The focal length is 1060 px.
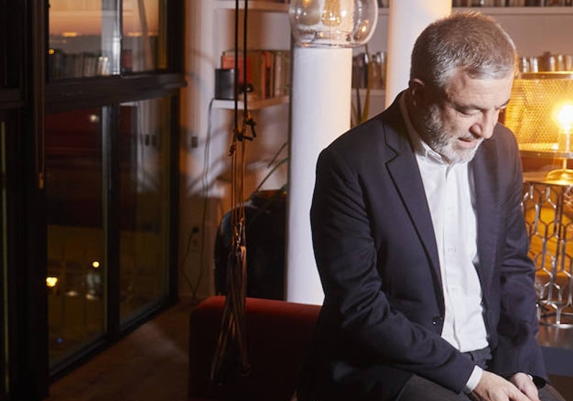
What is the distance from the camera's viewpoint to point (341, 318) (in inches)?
96.4

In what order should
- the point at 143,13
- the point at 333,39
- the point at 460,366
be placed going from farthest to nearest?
the point at 143,13 → the point at 333,39 → the point at 460,366

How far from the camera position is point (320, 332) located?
2.57 m

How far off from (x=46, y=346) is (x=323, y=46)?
6.38 feet

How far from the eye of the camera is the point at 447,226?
8.26ft

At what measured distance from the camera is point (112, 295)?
5244 mm

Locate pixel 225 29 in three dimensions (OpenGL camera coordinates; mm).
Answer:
(-337, 948, -5932)

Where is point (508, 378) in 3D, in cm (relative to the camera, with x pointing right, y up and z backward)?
(53, -42, -256)

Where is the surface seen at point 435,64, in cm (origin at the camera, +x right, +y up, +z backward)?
(32, 30, -234)

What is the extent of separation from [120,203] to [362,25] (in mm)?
2443

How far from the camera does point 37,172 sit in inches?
167

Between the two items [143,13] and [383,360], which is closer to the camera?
[383,360]

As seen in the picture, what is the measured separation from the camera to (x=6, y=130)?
4.14 meters

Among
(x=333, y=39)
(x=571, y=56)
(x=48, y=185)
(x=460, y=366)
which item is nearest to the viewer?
(x=460, y=366)

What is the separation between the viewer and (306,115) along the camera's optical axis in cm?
363

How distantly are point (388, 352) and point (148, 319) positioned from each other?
137 inches

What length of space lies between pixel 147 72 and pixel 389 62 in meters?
2.11

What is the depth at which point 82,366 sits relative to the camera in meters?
4.92

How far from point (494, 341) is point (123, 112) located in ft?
10.5

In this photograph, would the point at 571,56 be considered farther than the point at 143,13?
Yes

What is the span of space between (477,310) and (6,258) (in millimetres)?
2281

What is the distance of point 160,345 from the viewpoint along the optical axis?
5.30 m

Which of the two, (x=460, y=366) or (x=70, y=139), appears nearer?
(x=460, y=366)
